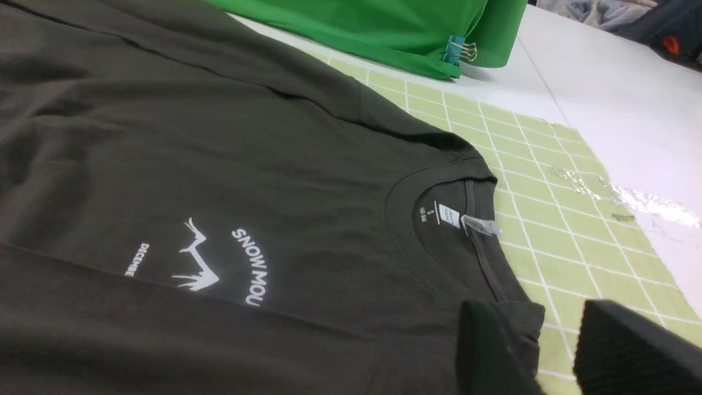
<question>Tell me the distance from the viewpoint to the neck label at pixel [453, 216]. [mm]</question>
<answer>410</answer>
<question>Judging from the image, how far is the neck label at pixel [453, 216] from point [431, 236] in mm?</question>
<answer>37</answer>
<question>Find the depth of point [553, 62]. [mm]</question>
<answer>883</answer>
